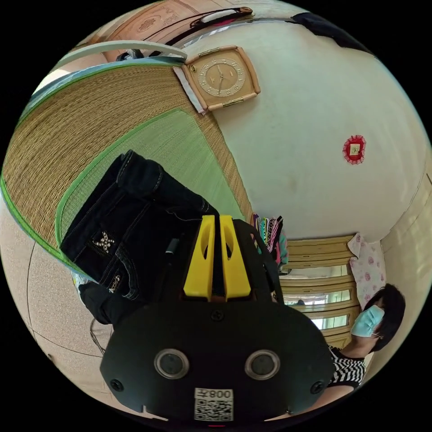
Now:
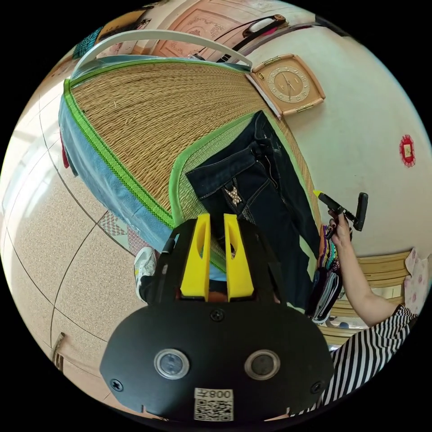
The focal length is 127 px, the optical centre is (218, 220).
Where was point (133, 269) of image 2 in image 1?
[71, 279]
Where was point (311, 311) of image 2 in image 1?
hidden
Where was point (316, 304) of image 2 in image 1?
hidden
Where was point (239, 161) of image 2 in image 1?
[110, 187]
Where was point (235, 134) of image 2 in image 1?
[117, 153]
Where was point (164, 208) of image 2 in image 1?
[55, 248]
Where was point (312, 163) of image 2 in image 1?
[240, 156]
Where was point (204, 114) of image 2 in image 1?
[85, 143]
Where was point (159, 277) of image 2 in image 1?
on the gripper
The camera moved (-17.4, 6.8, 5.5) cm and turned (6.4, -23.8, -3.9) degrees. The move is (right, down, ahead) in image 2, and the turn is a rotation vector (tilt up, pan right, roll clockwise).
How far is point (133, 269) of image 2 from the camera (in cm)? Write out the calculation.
In image 1: (71, 279)
Lens distortion: too large to triangulate
Estimated depth ≈ 56.9 cm
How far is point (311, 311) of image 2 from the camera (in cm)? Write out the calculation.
In image 1: hidden, so can't triangulate
Estimated depth ≈ 68.1 cm
